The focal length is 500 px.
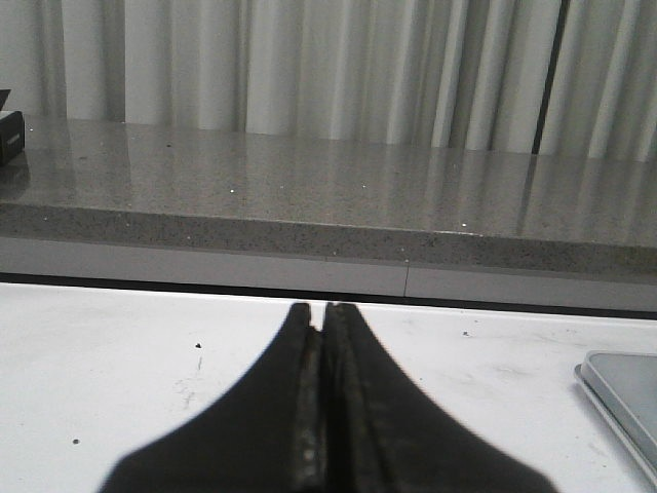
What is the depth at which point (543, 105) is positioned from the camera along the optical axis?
1.178 meters

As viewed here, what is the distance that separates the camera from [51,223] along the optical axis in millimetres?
571

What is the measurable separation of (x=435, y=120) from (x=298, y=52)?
35.0 cm

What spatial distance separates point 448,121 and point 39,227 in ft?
2.901

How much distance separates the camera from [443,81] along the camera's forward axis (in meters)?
1.140

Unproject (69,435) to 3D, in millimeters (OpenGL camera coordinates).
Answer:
(-187, -153, -365)

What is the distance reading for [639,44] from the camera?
113.1 cm

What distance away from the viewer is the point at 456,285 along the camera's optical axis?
1.993 feet

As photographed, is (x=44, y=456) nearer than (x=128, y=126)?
Yes

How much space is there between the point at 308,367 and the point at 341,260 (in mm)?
503

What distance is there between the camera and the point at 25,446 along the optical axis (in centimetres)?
35.3

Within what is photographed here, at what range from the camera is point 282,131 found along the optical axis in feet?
3.855

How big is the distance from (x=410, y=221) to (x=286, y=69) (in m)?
0.649

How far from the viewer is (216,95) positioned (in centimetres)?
112.5

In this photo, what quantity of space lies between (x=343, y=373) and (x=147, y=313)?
19.63 inches

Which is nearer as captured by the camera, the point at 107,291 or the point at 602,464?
the point at 602,464

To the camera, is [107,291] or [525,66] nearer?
[107,291]

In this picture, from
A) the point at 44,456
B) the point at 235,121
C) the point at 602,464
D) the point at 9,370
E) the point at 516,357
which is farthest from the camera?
the point at 235,121

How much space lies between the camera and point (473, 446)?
6.5 centimetres

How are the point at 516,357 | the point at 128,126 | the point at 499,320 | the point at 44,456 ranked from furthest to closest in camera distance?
the point at 128,126 → the point at 499,320 → the point at 516,357 → the point at 44,456

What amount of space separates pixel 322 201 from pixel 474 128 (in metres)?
0.657

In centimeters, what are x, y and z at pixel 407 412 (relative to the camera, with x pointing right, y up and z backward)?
(1.1, -2.8, -7.4)

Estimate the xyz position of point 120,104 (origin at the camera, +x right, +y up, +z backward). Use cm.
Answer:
(-47.1, 26.9, -114.4)
